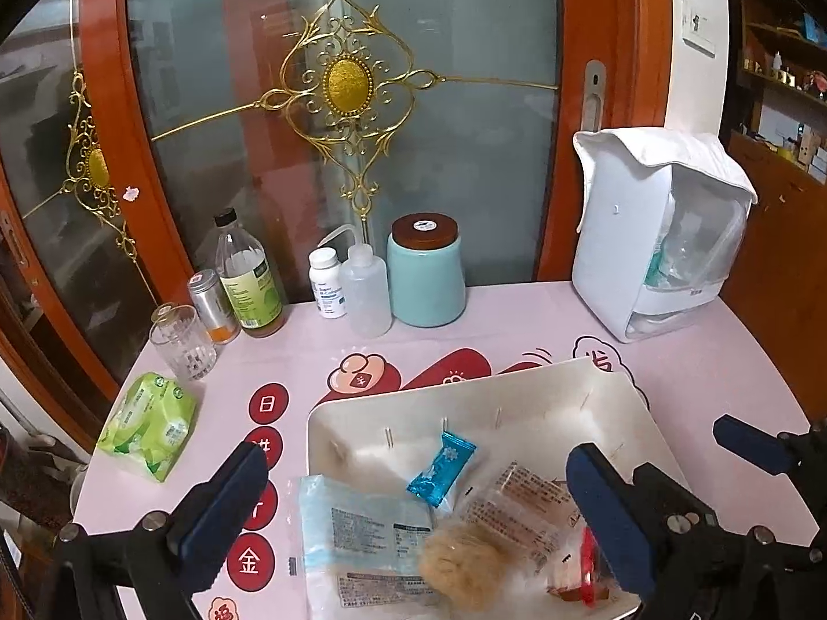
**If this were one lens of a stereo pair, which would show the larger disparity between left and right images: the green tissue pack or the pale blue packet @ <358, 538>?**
the pale blue packet

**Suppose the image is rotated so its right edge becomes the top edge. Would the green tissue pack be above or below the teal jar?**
below

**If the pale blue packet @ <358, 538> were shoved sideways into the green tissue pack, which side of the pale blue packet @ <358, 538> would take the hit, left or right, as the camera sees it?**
left

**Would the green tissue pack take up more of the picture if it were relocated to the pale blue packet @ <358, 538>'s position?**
yes

